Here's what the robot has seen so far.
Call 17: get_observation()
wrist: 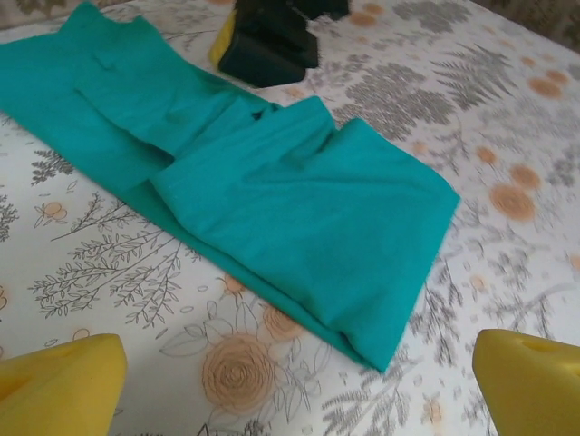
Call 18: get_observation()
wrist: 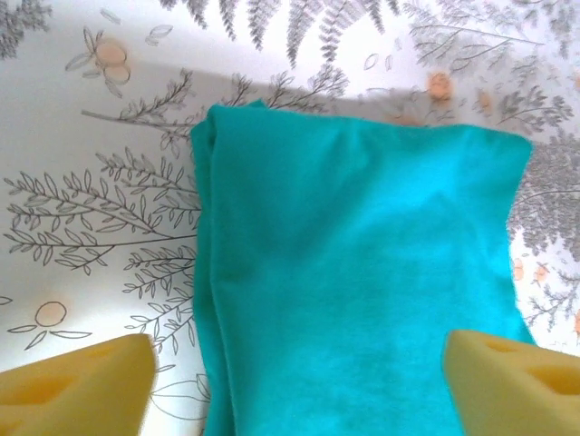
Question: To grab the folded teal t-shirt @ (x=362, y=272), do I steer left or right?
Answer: Right

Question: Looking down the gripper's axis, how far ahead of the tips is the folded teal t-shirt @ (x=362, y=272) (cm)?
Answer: 4.2 cm

